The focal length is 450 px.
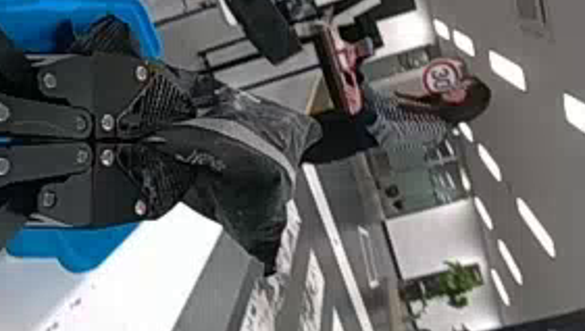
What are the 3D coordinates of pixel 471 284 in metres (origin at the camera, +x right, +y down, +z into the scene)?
(2.731, 1.806, 6.743)

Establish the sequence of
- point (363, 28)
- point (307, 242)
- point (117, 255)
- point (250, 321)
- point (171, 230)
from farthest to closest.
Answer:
point (307, 242) > point (250, 321) > point (363, 28) > point (171, 230) > point (117, 255)

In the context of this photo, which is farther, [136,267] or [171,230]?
[171,230]

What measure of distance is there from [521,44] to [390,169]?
3.165 meters

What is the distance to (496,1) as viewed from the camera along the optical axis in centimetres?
437.9

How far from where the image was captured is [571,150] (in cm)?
377.6

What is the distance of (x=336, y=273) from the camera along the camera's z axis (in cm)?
499.8

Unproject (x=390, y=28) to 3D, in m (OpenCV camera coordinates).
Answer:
(1.401, -1.966, 6.245)

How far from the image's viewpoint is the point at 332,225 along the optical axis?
206.72 inches

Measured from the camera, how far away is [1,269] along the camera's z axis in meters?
0.416

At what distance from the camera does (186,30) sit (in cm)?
287.9

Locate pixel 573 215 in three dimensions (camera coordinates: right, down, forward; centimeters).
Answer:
(263.9, 47.4, 402.1)

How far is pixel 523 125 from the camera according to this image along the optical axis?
4.536 metres

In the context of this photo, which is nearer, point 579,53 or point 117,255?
point 117,255

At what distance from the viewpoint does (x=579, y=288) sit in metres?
4.273

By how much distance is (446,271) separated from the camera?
6.813 meters

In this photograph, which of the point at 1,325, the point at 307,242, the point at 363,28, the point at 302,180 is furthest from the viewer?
the point at 302,180

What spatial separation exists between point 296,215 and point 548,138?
8.230ft

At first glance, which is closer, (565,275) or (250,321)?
(250,321)

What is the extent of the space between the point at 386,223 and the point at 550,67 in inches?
147.69

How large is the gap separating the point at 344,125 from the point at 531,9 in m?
2.866

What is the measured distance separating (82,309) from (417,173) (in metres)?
6.705

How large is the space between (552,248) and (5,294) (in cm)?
522.2
